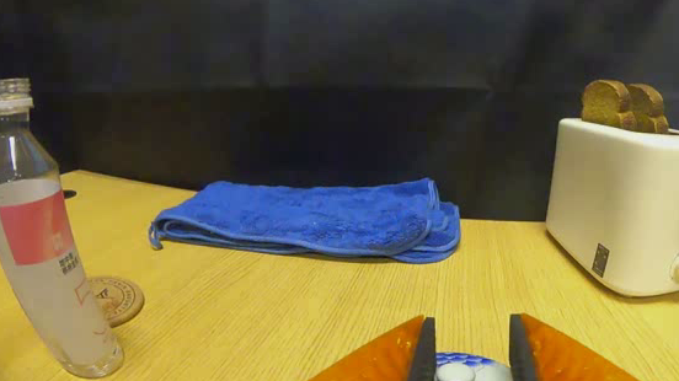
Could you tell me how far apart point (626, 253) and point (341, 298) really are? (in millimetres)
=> About 237 millimetres
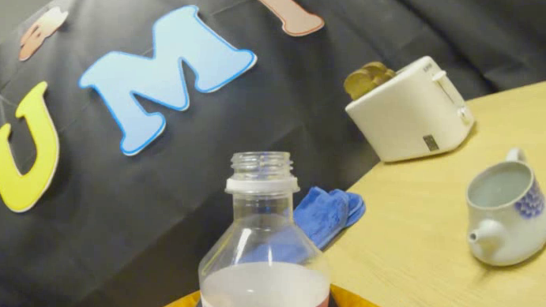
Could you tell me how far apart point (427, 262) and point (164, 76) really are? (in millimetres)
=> About 596 millimetres
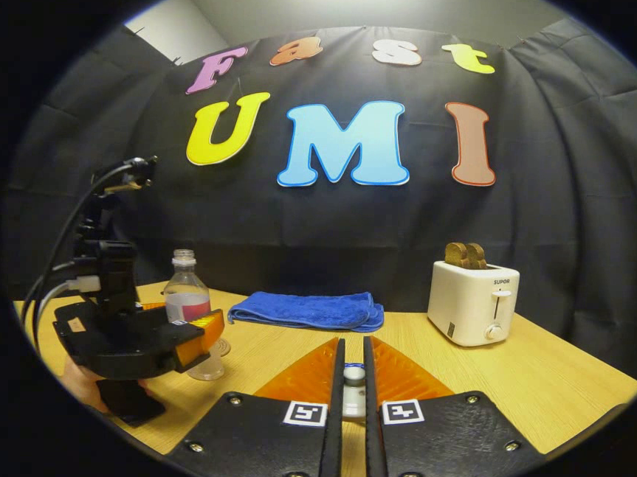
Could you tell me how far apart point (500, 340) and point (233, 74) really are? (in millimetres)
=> About 1261 millimetres
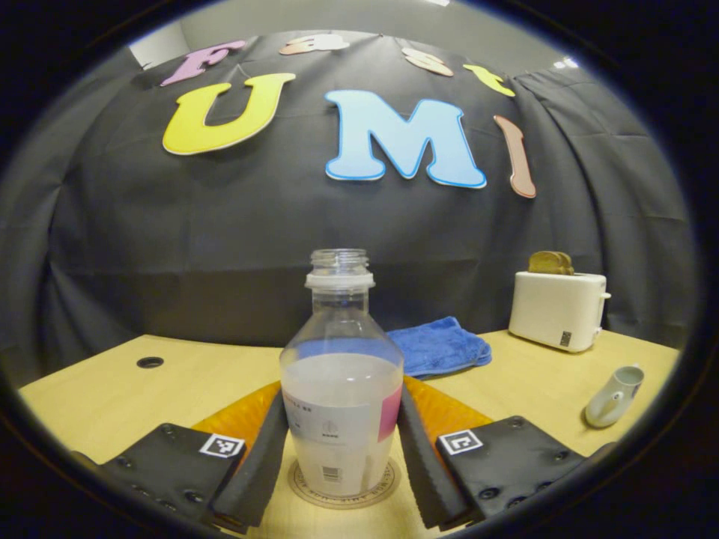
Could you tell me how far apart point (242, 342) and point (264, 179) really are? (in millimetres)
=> About 389 millimetres
